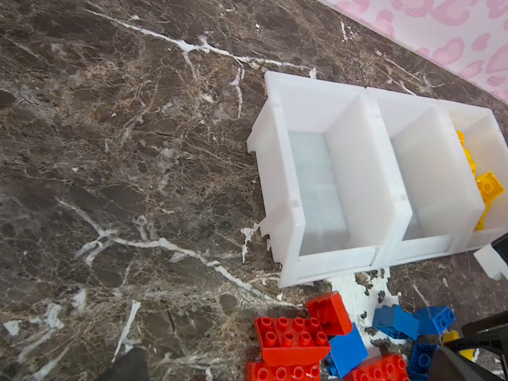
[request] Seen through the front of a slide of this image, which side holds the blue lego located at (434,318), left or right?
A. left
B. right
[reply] B. right
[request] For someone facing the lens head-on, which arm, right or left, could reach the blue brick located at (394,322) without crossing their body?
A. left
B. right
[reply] A. left
